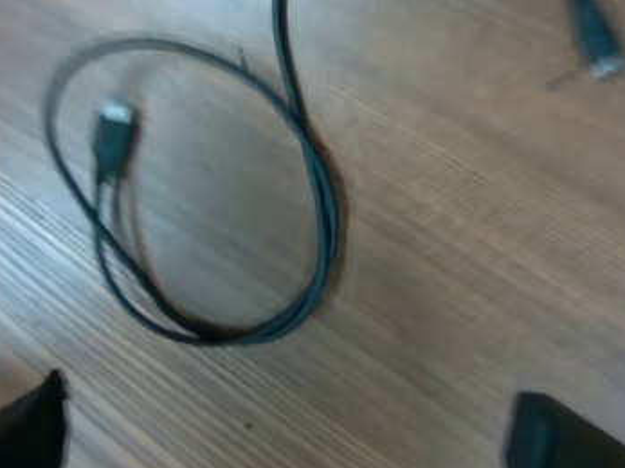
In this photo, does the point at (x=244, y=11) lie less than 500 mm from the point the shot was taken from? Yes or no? Yes.
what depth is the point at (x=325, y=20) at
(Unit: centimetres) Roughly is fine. About 30 cm from the camera.
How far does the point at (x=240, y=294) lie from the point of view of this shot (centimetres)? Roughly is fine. Close to 35 cm.
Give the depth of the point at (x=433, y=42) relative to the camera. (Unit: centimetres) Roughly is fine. The depth is 28 cm.
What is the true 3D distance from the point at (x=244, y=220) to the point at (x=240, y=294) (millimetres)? My estimate is 45 mm.
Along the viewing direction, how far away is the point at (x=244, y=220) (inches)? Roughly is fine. 13 in.
